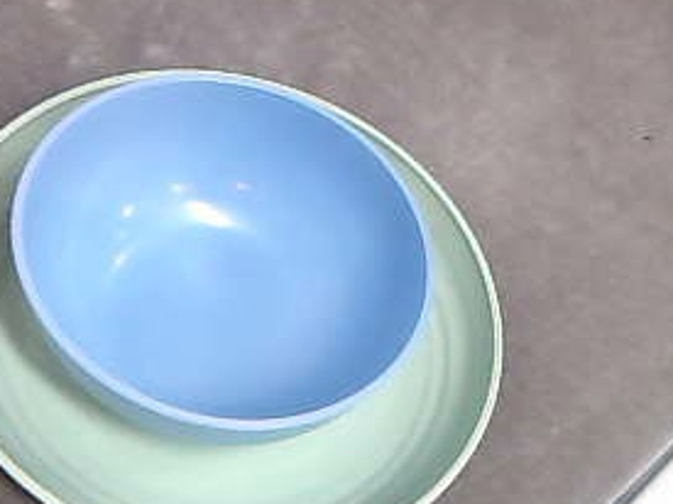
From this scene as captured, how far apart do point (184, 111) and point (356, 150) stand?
0.213ft

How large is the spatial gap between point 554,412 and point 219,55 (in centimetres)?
20.7

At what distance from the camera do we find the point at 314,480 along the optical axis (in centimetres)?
37.9

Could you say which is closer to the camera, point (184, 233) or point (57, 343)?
point (57, 343)

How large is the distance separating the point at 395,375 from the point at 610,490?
0.108 meters

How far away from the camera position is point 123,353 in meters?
0.390

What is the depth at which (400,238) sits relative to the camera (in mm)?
417

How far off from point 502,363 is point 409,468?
72 mm

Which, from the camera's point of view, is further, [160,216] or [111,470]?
[160,216]

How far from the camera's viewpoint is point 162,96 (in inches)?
16.19

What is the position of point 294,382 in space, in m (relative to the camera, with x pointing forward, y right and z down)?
(0.399, -0.015, 0.047)

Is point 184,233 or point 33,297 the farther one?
point 184,233

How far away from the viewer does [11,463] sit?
0.342 meters

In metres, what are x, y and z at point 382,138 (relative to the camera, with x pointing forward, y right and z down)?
(0.466, 0.019, -0.047)

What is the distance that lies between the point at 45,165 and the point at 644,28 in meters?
0.333

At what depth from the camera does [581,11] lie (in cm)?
56.9

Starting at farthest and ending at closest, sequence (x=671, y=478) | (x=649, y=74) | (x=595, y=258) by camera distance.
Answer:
(x=649, y=74) > (x=595, y=258) > (x=671, y=478)

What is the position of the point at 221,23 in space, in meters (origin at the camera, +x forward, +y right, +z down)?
(0.495, -0.049, -0.099)

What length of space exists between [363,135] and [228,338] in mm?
93

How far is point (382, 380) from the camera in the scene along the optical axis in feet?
1.219

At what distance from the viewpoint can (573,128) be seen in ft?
1.710

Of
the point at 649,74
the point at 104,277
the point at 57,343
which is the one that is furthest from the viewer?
the point at 649,74

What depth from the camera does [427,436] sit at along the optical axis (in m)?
0.397
